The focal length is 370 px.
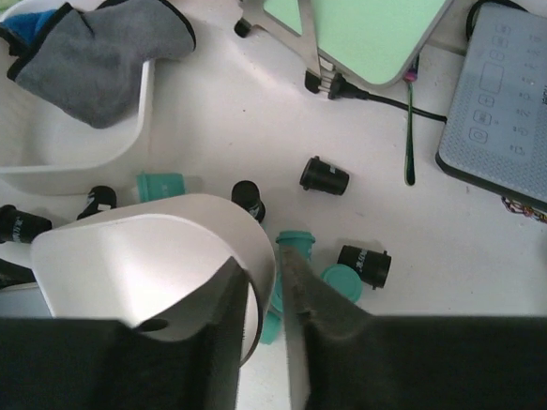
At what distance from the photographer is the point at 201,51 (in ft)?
1.56

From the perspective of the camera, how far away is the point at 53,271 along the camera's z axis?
0.468ft

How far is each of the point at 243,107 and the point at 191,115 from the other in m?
0.06

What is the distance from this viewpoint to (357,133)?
1.392 feet

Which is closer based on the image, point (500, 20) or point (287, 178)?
point (287, 178)

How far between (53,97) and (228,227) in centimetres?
34.5

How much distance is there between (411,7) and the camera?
350 millimetres

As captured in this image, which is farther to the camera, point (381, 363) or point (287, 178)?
point (287, 178)

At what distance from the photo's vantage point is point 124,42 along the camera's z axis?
37.8 centimetres

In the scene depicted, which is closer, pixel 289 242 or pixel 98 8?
pixel 289 242

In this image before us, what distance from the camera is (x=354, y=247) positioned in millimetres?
333

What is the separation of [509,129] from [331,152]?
180mm

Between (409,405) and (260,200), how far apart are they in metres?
0.32

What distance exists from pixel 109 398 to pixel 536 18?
1.983ft

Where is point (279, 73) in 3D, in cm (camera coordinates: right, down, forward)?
(0.7, -16.4, 46.4)

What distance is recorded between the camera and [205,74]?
45.7 cm

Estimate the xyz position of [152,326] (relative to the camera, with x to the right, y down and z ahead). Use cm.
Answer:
(-2.4, 2.4, 7.2)

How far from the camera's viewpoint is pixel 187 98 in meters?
0.44

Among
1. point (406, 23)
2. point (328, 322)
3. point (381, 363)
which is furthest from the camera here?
point (406, 23)

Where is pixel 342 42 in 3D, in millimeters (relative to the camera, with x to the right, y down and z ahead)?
(74, -174, 398)

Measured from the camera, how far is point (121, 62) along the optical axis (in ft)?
1.26

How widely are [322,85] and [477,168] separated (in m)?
0.19

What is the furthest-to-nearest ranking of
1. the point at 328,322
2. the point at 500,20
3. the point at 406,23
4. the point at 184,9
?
1. the point at 184,9
2. the point at 500,20
3. the point at 406,23
4. the point at 328,322
